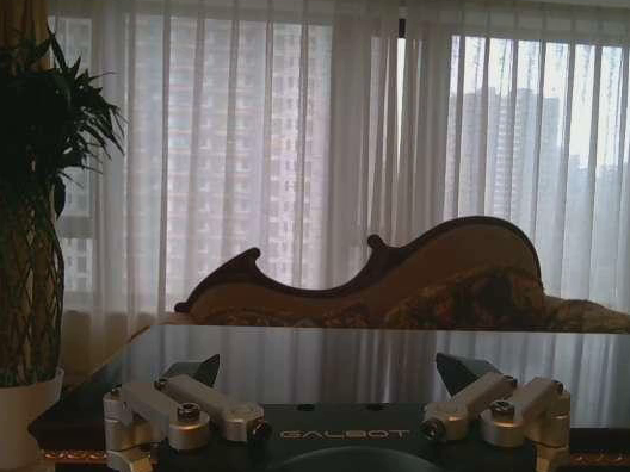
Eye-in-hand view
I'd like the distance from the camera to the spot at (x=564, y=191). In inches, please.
113.0 inches
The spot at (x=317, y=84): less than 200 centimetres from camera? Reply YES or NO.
NO
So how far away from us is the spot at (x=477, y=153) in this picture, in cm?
284.1 centimetres
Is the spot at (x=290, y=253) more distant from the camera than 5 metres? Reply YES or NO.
NO
